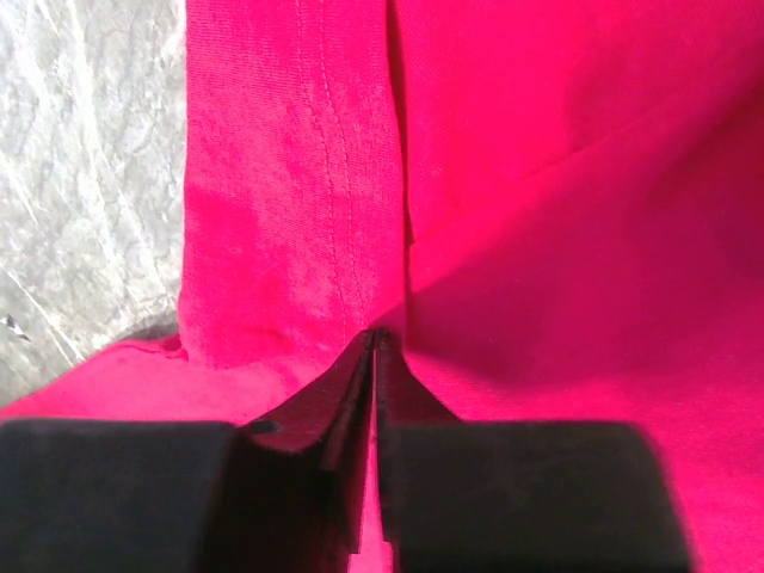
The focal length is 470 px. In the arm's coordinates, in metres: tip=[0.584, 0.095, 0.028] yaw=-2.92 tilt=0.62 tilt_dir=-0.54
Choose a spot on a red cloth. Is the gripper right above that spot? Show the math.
Red cloth: pixel (516, 184)
Spot straight below the gripper: (374, 342)
Gap right in the picture ≈ 0.039 m
Gap up in the picture ≈ 0.055 m
Picture right, in the arm's axes = (cos(yaw), sin(yaw)) = (cos(-2.92), sin(-2.92)) = (-0.976, -0.220)
Picture up, in the arm's axes = (-sin(yaw), cos(yaw)) = (0.220, -0.976)
Move = gap right × picture right + gap up × picture up = 0.039 × (-0.976, -0.220) + 0.055 × (0.220, -0.976) = (-0.026, -0.062) m
Target = tip + move = (0.584, 0.095) + (-0.026, -0.062) = (0.558, 0.033) m
Length of the move = √((-0.026)² + (-0.062)²) = 0.067 m
Lined up (within 0.02 m)? 0.067 ≥ 0.02, so no
